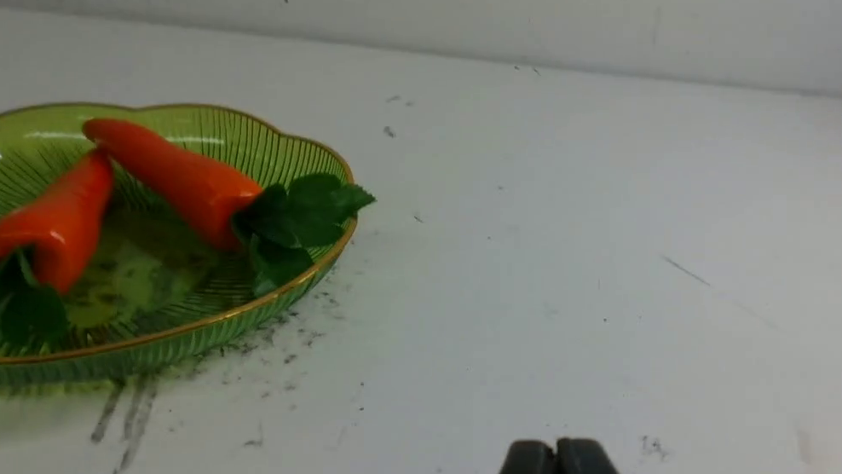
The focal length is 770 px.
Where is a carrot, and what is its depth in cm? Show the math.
Position in the image: (54, 226)
Edges: (36, 198), (85, 266)
Span in the image = sqrt((85 - 36)^2 + (266 - 198)^2) = 84 px
Real span: about 4.1 cm
Distance from the camera = focal length * real span / span in the image = 770 * 4.1 / 84 = 37.6 cm
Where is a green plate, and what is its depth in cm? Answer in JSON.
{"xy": [159, 301], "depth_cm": 37.6}
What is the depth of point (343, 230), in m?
0.383
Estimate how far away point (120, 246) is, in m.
0.410
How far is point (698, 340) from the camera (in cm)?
39.6
